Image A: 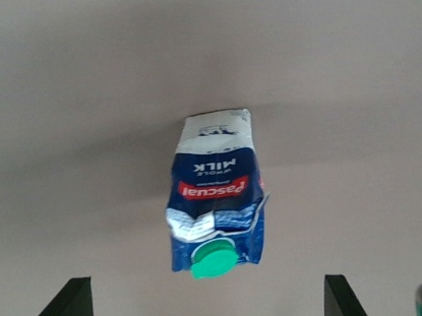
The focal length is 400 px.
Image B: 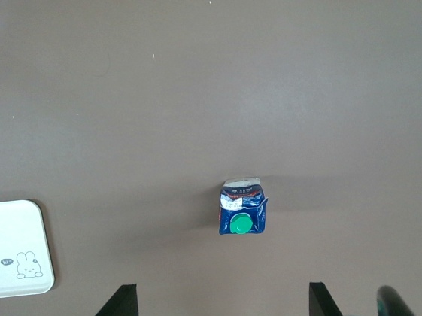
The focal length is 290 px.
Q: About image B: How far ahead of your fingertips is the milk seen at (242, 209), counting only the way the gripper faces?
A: ~10.9 inches
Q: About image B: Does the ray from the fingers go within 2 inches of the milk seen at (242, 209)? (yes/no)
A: yes
